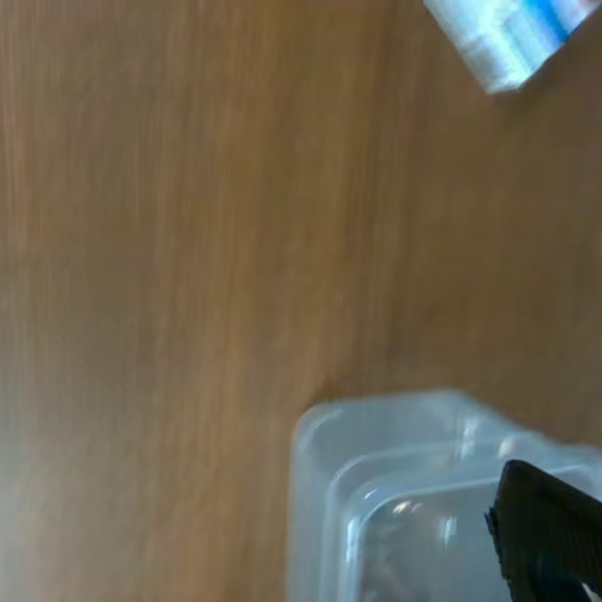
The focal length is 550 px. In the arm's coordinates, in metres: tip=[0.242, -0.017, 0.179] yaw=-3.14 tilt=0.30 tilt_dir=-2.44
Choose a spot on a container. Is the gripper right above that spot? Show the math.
Container: pixel (400, 457)
Spot straight below the gripper: (149, 269)
Gap right in the picture ≈ 0.096 m
Gap up in the picture ≈ -0.066 m
Picture right, in the arm's axes = (cos(yaw), sin(yaw)) = (cos(-3.14), sin(-3.14)) = (-1.000, -0.002)
Picture up, in the arm's axes = (-sin(yaw), cos(yaw)) = (0.002, -1.000)
Move = gap right × picture right + gap up × picture up = 0.096 × (-1.000, -0.002) + (-0.066) × (0.002, -1.000) = (-0.096, 0.066) m
Target = tip + move = (0.242, -0.017) + (-0.096, 0.066) = (0.146, 0.049) m
Length of the move = √((-0.096)² + 0.066²) = 0.116 m
Lined up (within 0.02 m)? 0.116 ≥ 0.02, so no
